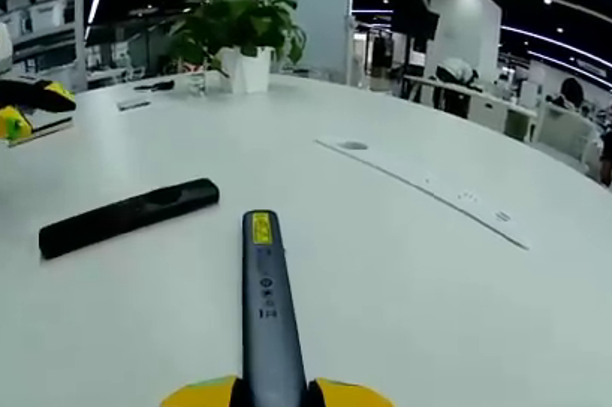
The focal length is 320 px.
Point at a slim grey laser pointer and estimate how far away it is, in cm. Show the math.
Location: (267, 310)
Edges: (243, 325), (297, 325)
Span in the image = 297 - 243 = 54 px
Physical span ≈ 2.4 cm
Depth = focal length × physical span / span in the image = 320 × 2.4 / 54 = 14.2 cm
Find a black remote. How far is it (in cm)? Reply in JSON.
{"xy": [130, 217], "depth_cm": 21.6}
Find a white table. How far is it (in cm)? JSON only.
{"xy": [512, 368], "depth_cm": 12.2}
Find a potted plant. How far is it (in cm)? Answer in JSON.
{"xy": [235, 24], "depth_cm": 59.8}
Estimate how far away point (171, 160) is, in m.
0.344
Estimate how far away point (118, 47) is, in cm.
469.5
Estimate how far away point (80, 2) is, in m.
1.512
